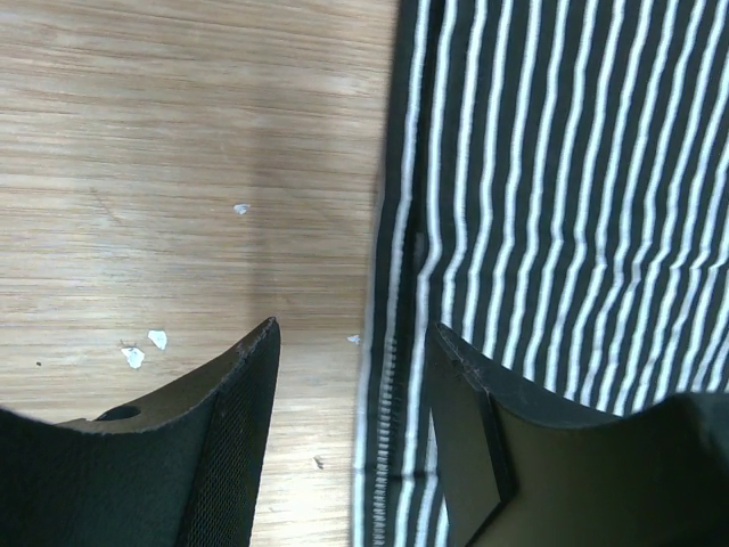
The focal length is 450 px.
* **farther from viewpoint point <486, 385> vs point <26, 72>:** Point <26, 72>.
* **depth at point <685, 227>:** 17.3 centimetres.
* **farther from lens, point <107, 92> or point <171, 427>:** Point <107, 92>.
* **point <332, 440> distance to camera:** 17.3 centimetres.
